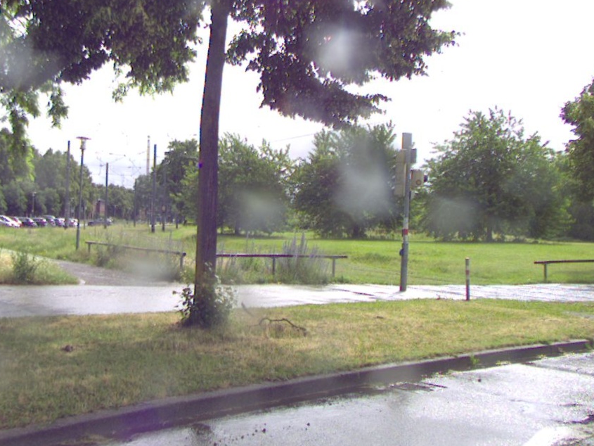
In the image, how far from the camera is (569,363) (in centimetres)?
954

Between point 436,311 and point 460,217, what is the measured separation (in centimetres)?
4349

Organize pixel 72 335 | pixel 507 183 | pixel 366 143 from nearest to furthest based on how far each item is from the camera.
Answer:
pixel 72 335
pixel 507 183
pixel 366 143

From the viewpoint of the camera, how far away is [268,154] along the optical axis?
61274 millimetres

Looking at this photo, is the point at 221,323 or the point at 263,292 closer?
the point at 221,323

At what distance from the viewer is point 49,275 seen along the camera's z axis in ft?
46.1

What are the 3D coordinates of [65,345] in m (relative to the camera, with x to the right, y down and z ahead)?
(-2.53, 1.30, 7.35)

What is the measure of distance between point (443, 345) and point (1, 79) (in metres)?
6.45

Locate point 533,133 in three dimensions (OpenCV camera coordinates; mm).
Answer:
(16705, -6229, 54965)

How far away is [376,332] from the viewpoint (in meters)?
9.79

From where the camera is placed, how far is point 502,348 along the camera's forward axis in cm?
906

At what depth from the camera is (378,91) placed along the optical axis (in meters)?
10.1

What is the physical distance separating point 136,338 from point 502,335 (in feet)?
16.4

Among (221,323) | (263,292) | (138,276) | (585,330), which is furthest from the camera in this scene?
(138,276)

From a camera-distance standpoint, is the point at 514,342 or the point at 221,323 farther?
the point at 514,342

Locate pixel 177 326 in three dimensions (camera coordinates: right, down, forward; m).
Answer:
(-1.50, 1.25, 8.64)

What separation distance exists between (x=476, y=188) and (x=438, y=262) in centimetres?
2404

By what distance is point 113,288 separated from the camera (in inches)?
547

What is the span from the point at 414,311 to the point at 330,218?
4537 cm

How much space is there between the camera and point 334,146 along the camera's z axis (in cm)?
6022

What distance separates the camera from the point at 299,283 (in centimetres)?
1860

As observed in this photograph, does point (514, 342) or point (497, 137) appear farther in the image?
point (497, 137)

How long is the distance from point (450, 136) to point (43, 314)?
5121cm
